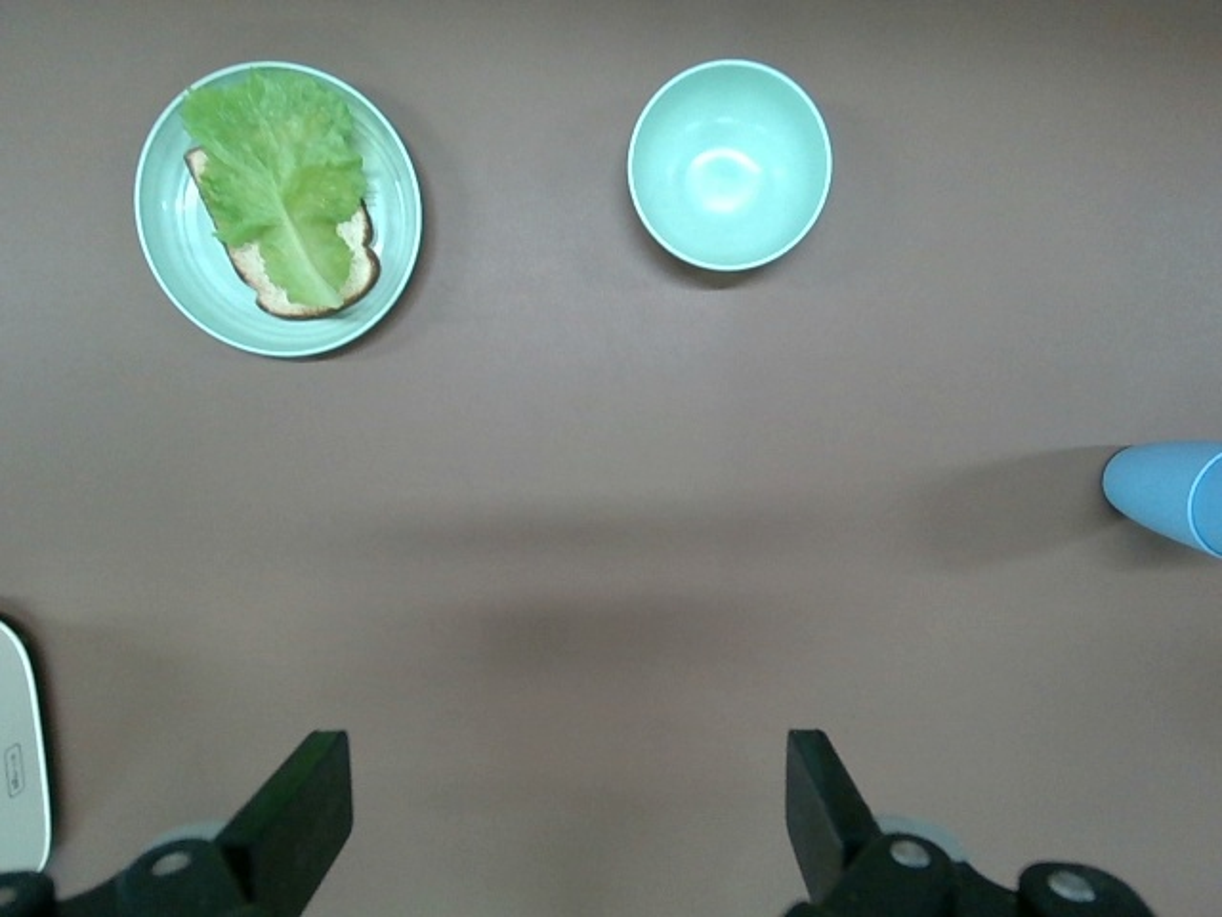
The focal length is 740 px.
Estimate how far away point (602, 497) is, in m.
0.57
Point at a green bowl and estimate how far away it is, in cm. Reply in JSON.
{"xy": [732, 148], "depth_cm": 52.1}
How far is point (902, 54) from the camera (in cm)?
52.6
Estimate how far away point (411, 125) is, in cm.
53.1
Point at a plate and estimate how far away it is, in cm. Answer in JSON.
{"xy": [188, 262], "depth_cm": 52.9}
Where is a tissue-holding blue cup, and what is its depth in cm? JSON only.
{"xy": [1165, 486], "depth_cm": 49.6}
